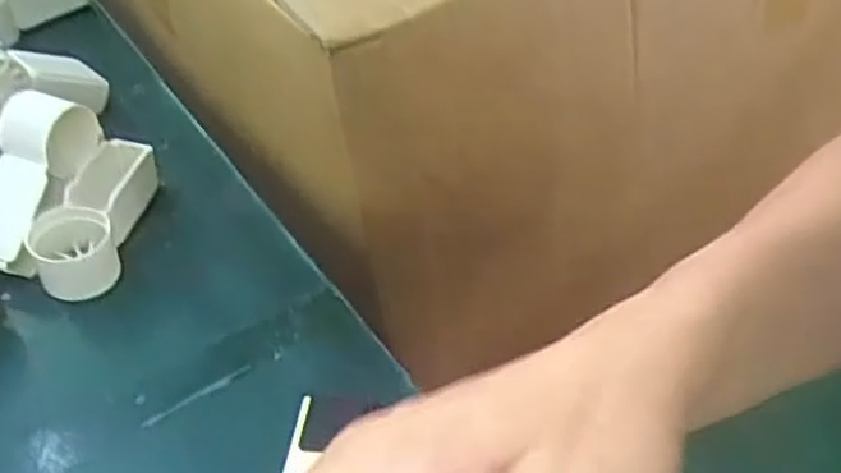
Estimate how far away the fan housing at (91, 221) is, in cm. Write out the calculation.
Opposite edges: (125, 140), (57, 299)
Physical size ≈ 9.3 cm
Size in the image = √((125 − 57)² + (299 − 140)²) = 173 px
Focal length ≈ 900 px
Depth = focal length × physical size ÷ size in the image = 900 × 9.3 ÷ 173 = 48.4 cm
